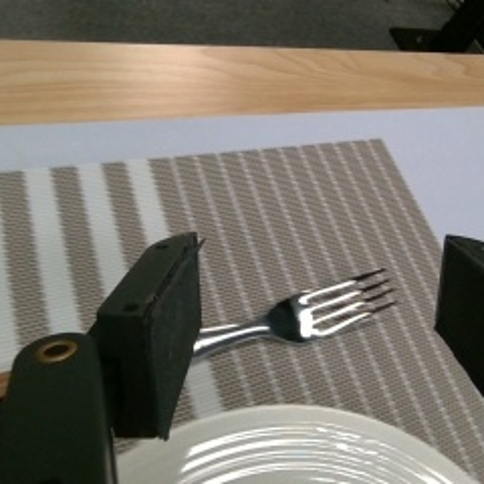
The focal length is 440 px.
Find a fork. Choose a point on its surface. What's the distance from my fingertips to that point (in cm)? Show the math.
Where the fingertips would meet: pixel (319, 271), depth ≈ 11.4 cm
Fork: pixel (319, 311), depth ≈ 21.3 cm
Ahead = object depth - fingertip depth = 21.3 - 11.4 = 9.9 cm
Right of the fingertips ≈ 0.8 cm
Down from the fingertips ≈ 2.6 cm
Distance = √(ahead² + right² + down²) = √(9.9² + 0.8² + 2.6²) = 10.3 cm
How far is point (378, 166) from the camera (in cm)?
27.5
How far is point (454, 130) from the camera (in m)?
0.32
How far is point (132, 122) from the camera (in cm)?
23.3
